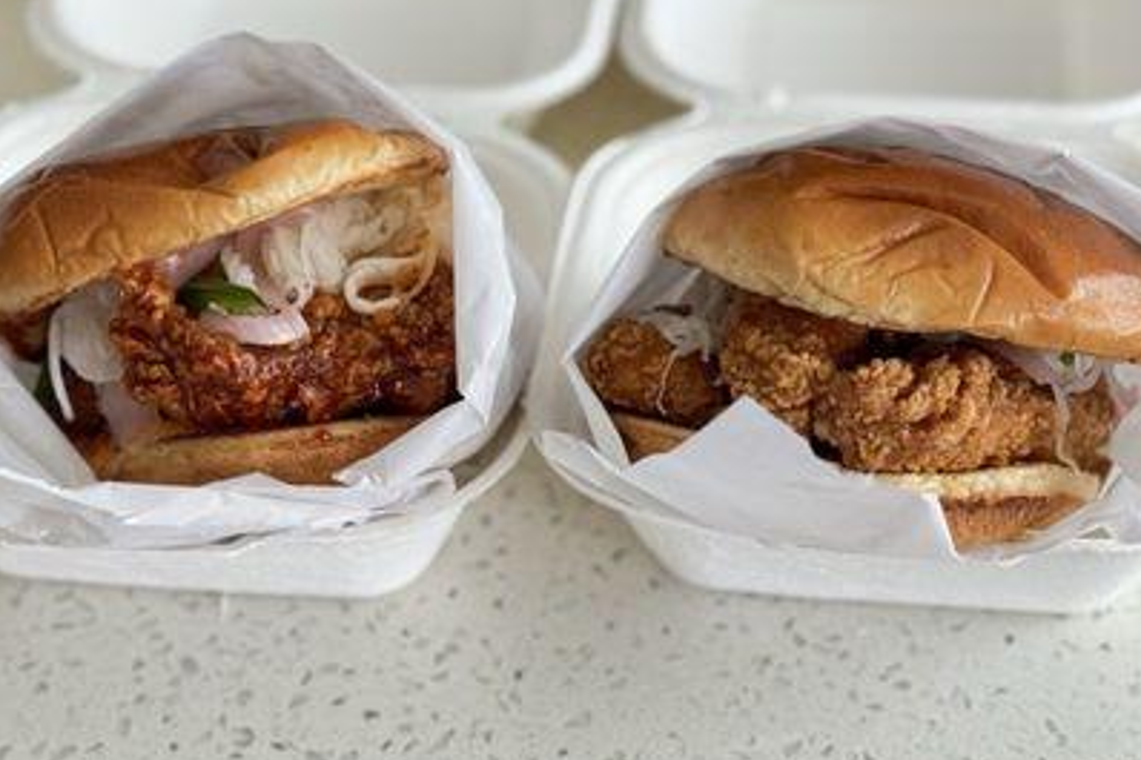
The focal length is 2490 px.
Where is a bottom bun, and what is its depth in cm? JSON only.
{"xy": [956, 491], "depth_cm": 53.3}
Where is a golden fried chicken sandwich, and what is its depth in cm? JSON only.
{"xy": [904, 331], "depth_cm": 53.6}
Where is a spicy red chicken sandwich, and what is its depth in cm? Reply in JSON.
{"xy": [227, 299], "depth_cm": 54.9}
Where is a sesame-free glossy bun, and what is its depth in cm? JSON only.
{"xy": [933, 250], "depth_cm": 52.3}
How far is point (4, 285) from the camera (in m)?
0.537
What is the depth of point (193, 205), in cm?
52.4
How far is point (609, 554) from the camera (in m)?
0.581
